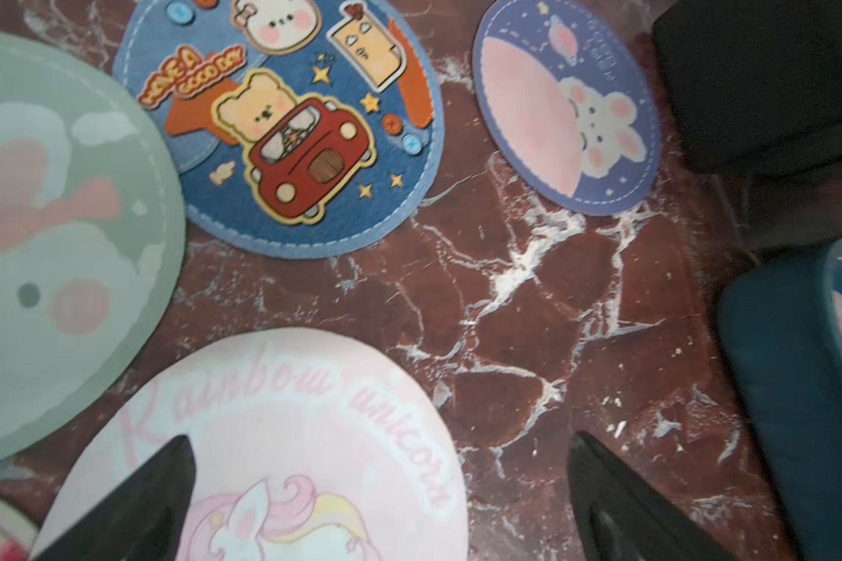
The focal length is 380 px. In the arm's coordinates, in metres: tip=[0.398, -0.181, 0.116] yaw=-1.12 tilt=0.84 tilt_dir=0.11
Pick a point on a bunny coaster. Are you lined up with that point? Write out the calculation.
Bunny coaster: pixel (13, 205)
Going straight down, the gripper lands at: (309, 408)
Offset right in the image ~ -0.131 m
Offset up in the image ~ 0.079 m
Image right, in the arm's axes = (cos(yaw), sin(yaw)) = (cos(-1.12), sin(-1.12)) = (0.436, -0.900)
Image up, in the arm's axes = (-sin(yaw), cos(yaw)) = (0.900, 0.436)
Move = offset right * image right + offset up * image up = -0.131 * (0.436, -0.900) + 0.079 * (0.900, 0.436) = (0.014, 0.152) m
New position = tip + move = (0.398, -0.181) + (0.014, 0.152) = (0.412, -0.029) m
Length of the move = sqrt(0.014**2 + 0.152**2) = 0.153 m
Lined up (within 0.02 m)? 0.153 >= 0.02, so no
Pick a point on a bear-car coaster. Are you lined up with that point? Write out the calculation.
Bear-car coaster: pixel (274, 67)
Going straight down, the gripper lands at: (309, 408)
Offset right in the image ~ -0.030 m
Offset up in the image ~ 0.169 m
Image right, in the arm's axes = (cos(yaw), sin(yaw)) = (cos(-1.12), sin(-1.12)) = (0.436, -0.900)
Image up, in the arm's axes = (-sin(yaw), cos(yaw)) = (0.900, 0.436)
Move = offset right * image right + offset up * image up = -0.030 * (0.436, -0.900) + 0.169 * (0.900, 0.436) = (0.139, 0.101) m
New position = tip + move = (0.398, -0.181) + (0.139, 0.101) = (0.537, -0.080) m
Length of the move = sqrt(0.139**2 + 0.101**2) = 0.172 m
Lined up (within 0.02 m)? 0.172 >= 0.02, so no
